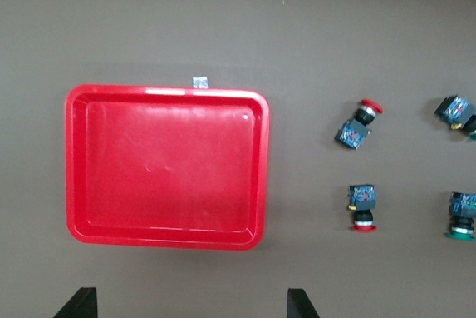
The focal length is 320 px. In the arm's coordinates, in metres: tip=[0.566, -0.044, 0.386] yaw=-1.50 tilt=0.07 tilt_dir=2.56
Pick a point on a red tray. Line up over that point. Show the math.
Red tray: pixel (164, 166)
Going straight down, the gripper lands at: (217, 177)
Offset right in the image ≈ -0.090 m
Offset up in the image ≈ 0.020 m
Image right, in the arm's axes = (cos(yaw), sin(yaw)) = (cos(-1.50), sin(-1.50)) = (0.071, -0.997)
Image up, in the arm's axes = (-sin(yaw), cos(yaw)) = (0.997, 0.071)
Move = offset right · image right + offset up · image up = -0.090 · (0.071, -0.997) + 0.020 · (0.997, 0.071) = (0.014, 0.091) m
Target = tip + move = (0.566, -0.044) + (0.014, 0.091) = (0.580, 0.047) m
Distance to move = √(0.014² + 0.091²) = 0.092 m
Lined up before moving (within 0.02 m)? 0.092 ≥ 0.02, so no
